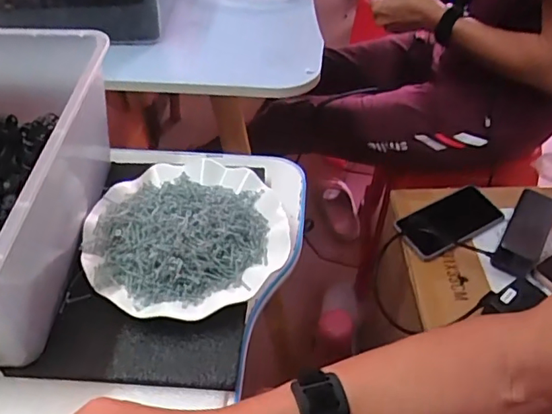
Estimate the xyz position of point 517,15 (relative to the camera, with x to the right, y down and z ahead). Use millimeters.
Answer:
(324, -256, 699)

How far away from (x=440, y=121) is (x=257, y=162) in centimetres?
39.2

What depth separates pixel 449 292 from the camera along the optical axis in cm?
71.4

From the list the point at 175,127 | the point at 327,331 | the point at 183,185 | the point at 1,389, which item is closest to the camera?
the point at 1,389

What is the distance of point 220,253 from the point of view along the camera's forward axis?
0.464 meters

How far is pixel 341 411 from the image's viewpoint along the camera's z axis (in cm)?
36.8

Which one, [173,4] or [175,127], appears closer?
[173,4]

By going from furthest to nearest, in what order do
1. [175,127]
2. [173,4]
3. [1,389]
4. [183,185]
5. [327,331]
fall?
[175,127], [327,331], [173,4], [183,185], [1,389]

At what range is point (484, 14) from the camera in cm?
72.8

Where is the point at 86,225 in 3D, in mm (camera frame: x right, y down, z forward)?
(-174, 17, 492)

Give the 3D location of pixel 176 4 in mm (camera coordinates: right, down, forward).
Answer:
(-141, -288, 757)

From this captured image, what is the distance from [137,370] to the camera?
1.384 feet

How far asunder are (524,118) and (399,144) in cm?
19.7

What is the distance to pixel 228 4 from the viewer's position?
76.2 cm

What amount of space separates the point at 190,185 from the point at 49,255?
0.470 ft

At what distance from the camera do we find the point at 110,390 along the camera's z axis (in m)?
0.419

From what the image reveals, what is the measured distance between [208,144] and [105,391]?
859 mm

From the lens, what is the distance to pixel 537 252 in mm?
729

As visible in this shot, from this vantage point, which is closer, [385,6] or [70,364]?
[70,364]

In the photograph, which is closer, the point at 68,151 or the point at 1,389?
the point at 1,389

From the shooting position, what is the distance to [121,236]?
0.470m

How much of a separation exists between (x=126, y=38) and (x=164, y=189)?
0.297m

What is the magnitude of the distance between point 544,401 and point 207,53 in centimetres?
56.1
